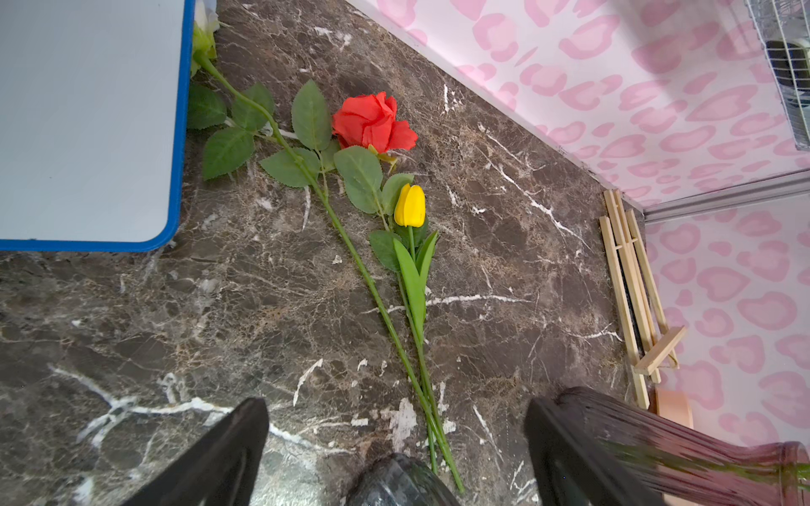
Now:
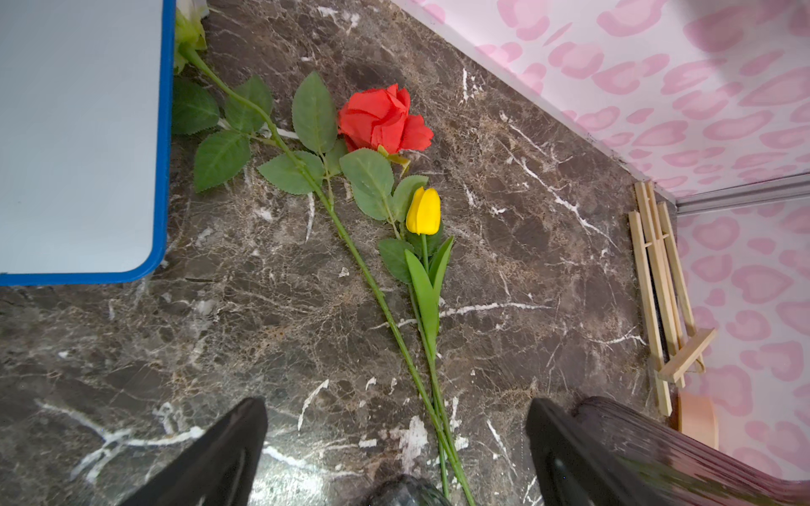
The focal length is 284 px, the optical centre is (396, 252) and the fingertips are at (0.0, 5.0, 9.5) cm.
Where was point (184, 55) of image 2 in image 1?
[198, 61]
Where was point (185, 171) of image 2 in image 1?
[194, 162]
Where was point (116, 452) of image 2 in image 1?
[121, 418]
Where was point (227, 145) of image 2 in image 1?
[233, 140]
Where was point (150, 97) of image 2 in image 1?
[170, 92]
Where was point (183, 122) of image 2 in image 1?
[194, 119]
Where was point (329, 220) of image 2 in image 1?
[324, 211]
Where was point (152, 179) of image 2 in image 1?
[168, 162]
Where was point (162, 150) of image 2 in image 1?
[178, 137]
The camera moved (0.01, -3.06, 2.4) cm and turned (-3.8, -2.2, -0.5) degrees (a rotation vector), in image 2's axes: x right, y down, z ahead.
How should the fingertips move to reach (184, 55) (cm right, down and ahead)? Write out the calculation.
In image 1: (198, 61)
Lens distortion: small
With the camera's turn undone = (198, 61) rotated by (3.8, 2.2, 0.5) degrees = (207, 36)
Shift in x = 207 − 184 = 23 px
Pixels from centre = 207 − 396 = -189 px
Depth = (focal length × move right − pixels from centre × move ahead) ÷ shift = (284 × 0.01 − (-189) × 2.4) ÷ 23 = (2.84 − (-453.6)) ÷ 23 = 456.44 ÷ 23 = 19.8 cm
Right of the camera ≈ -14.7 cm
Down from the camera ≈ -12.9 cm
From the fingertips = (right, down, depth) − fingertips = (-14.7, -12.9, 19.8) − (0.0, 5.0, 9.5) = (-14.7, -17.9, 10.3) cm
If I closed now, would that point be between the fingertips? no
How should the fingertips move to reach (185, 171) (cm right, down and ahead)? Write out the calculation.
In image 1: (194, 162)
Lens distortion: small
With the camera's turn undone = (194, 162) rotated by (3.8, 2.2, 0.5) degrees = (206, 142)
Shift in y = 142 − 171 = -29 px
Pixels from centre = 142 − 252 = -110 px
Depth = (focal length × move down − pixels from centre × move ahead) ÷ shift = (284 × (-3.06) − (-110) × 2.4) ÷ (-29) = (-869.04 − (-264)) ÷ (-29) = -605.04 ÷ (-29) = 20.9 cm
Right of the camera ≈ -15.5 cm
Down from the camera ≈ -5.6 cm
From the fingertips = (right, down, depth) − fingertips = (-15.5, -5.6, 20.9) − (0.0, 5.0, 9.5) = (-15.5, -10.6, 11.4) cm
If I closed now, would that point be between the fingertips? no
